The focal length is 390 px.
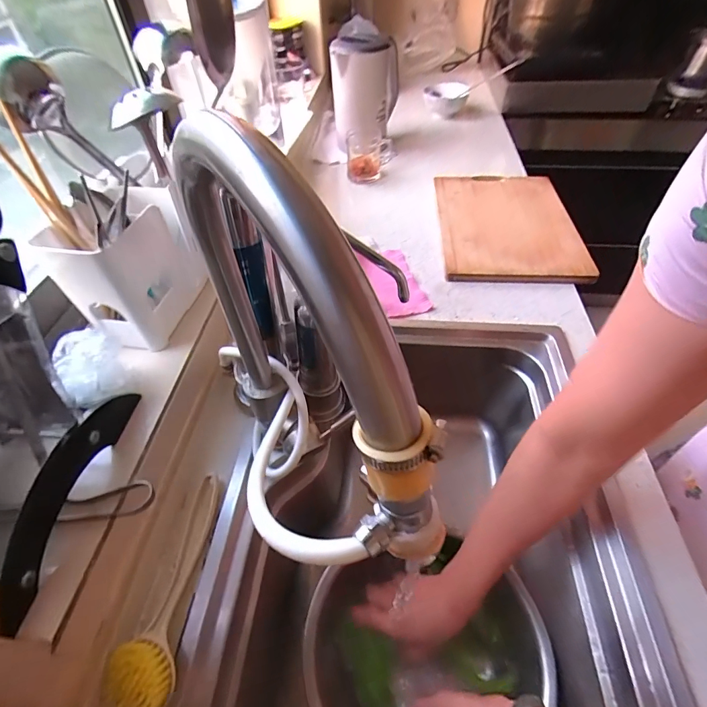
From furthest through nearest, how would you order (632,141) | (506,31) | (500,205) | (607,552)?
1. (632,141)
2. (506,31)
3. (500,205)
4. (607,552)

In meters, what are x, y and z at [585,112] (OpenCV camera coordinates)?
(0.716, -0.743, 1.197)

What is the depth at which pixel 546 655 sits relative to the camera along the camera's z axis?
44.5 centimetres

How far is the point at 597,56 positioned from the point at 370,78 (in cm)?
81.4

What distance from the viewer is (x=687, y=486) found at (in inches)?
21.36

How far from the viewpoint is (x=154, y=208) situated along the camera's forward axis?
41.7 centimetres

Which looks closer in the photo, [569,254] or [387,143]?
[569,254]

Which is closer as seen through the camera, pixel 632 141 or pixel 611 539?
pixel 611 539

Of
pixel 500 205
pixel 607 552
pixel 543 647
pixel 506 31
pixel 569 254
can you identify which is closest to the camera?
pixel 607 552

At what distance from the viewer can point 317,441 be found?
1.367 ft

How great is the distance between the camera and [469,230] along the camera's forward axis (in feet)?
2.47

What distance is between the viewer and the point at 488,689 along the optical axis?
0.47 meters

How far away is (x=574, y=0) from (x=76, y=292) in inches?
59.23

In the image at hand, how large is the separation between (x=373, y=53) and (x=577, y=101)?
701 mm

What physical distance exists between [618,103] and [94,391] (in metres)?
1.51

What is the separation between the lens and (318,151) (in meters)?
1.08

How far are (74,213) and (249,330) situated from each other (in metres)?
0.25

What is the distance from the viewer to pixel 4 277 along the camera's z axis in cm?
27.8

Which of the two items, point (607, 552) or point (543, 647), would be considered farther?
point (543, 647)

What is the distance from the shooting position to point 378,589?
51.2cm

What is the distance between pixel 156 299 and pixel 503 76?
1.21m

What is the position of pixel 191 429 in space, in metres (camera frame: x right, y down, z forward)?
(-0.198, 0.093, 0.475)

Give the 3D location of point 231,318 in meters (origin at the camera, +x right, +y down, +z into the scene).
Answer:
(-0.105, -0.030, 0.335)
